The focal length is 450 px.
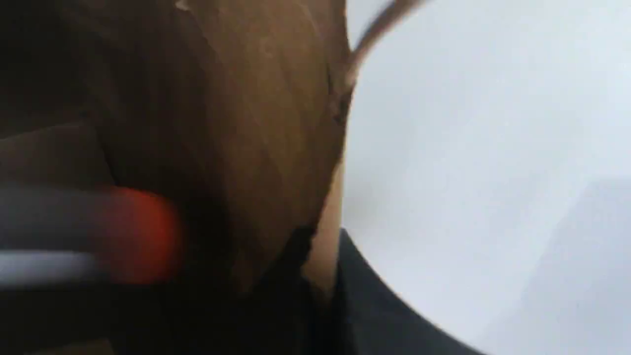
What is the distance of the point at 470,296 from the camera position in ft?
0.79

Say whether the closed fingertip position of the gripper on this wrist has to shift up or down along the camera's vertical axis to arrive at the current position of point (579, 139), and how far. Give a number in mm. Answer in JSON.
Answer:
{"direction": "up", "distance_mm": 37}

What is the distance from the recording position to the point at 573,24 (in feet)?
0.83

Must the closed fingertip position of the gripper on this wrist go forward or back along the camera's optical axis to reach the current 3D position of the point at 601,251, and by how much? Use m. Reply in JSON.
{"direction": "forward", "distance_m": 0.093}

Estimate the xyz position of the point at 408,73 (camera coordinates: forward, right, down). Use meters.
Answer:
(0.302, 0.058, -0.053)

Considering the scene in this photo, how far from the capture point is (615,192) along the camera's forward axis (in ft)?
0.71

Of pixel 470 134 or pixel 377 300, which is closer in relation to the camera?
pixel 377 300

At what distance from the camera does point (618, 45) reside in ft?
0.77

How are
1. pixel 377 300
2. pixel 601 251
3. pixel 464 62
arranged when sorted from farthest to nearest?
pixel 464 62 → pixel 601 251 → pixel 377 300

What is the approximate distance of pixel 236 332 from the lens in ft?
0.22

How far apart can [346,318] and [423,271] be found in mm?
196

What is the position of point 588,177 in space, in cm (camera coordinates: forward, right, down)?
(22.6, 13.3, 1.2)

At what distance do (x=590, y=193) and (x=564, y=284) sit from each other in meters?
0.05

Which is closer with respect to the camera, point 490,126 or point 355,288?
point 355,288

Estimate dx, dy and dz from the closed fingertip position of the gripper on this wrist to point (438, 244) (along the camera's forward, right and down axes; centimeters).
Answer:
(13.7, 6.6, 2.2)

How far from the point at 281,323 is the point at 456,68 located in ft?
0.80

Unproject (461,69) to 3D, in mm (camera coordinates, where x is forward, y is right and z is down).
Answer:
(281, 87, -52)

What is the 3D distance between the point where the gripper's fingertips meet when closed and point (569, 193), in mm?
165

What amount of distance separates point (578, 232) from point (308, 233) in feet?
0.56

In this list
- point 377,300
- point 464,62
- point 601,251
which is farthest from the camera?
point 464,62

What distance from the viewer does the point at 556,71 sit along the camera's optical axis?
9.83 inches

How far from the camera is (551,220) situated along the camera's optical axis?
0.23 m

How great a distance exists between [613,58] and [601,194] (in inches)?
2.84

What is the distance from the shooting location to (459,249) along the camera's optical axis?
250 mm

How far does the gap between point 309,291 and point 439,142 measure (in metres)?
0.20

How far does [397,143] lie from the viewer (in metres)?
0.29

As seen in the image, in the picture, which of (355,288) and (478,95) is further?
(478,95)
